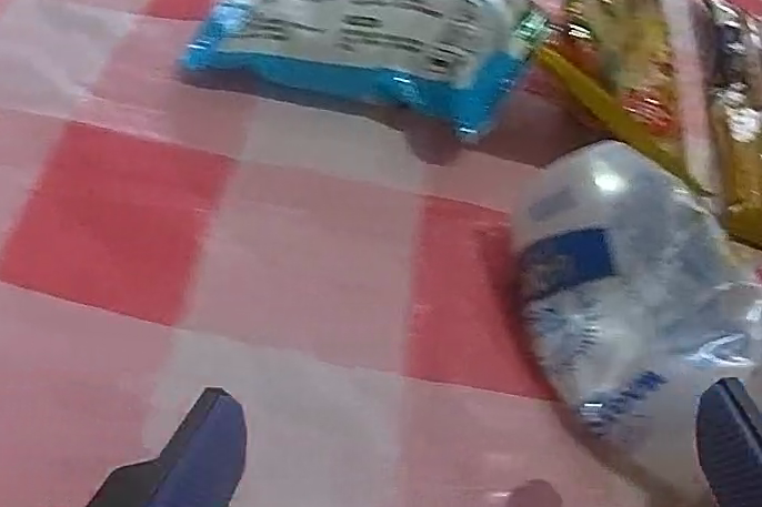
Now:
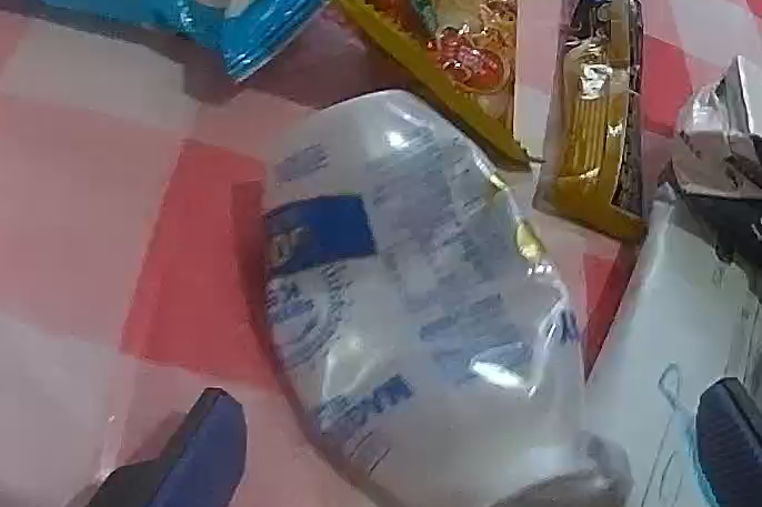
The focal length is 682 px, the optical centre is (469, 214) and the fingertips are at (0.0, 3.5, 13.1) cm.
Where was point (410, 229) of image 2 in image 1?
[641, 252]
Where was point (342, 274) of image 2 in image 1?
[591, 293]
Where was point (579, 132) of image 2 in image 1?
[738, 168]
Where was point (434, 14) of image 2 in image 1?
[620, 77]
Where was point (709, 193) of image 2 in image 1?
out of view
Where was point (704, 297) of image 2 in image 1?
out of view
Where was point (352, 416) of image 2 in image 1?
[613, 407]
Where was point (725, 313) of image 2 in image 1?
out of view
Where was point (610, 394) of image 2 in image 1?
out of view
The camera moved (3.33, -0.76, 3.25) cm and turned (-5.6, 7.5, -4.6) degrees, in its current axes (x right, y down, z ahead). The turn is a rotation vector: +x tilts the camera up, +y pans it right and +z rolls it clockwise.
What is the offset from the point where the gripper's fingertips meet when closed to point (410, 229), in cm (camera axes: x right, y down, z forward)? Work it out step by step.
Same point in image 1: (641, 252)
Lens distortion: small
Without the rotation = (641, 252) rotated by (5.6, -7.5, 4.6) degrees = (548, 195)
Shift in x = 548 - 410 = 138 px
Pixels from centre = 548 - 469 = 79 px
Depth = (focal length × move right - pixels from centre × move ahead) / shift = (682 × 3.33 - 79 × 3.25) / 138 = (2271.06 - 256.75) / 138 = 2014.31 / 138 = 14.6 cm
Right of the camera = (x - centre x) × depth / focal length = (410 - 469) × 14.6 / 682 = -1.3 cm
Down from the camera = (y - centre y) × depth / focal length = (229 - 214) × 14.6 / 682 = 0.3 cm
From the fingertips = (right, down, depth) - fingertips = (-1.3, 0.3, 14.6) - (0.0, 3.5, 13.1) = (-1.3, -3.2, 1.5) cm
If I closed now, would that point be between the fingertips? no
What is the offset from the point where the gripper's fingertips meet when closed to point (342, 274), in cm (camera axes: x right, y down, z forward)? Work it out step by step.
Same point in image 1: (591, 293)
Lens distortion: small
Without the rotation = (591, 293) rotated by (5.6, -7.5, 4.6) degrees = (496, 231)
Shift in x = 496 - 342 = 154 px
Pixels from centre = 496 - 469 = 27 px
Depth = (focal length × move right - pixels from centre × move ahead) / shift = (682 × 3.33 - 27 × 3.25) / 154 = (2271.06 - 87.75) / 154 = 2183.31 / 154 = 14.2 cm
Right of the camera = (x - centre x) × depth / focal length = (342 - 469) × 14.2 / 682 = -2.6 cm
Down from the camera = (y - centre y) × depth / focal length = (274 - 214) × 14.2 / 682 = 1.2 cm
From the fingertips = (right, down, depth) - fingertips = (-2.6, 1.2, 14.2) - (0.0, 3.5, 13.1) = (-2.6, -2.3, 1.1) cm
If I closed now, would that point be between the fingertips? no
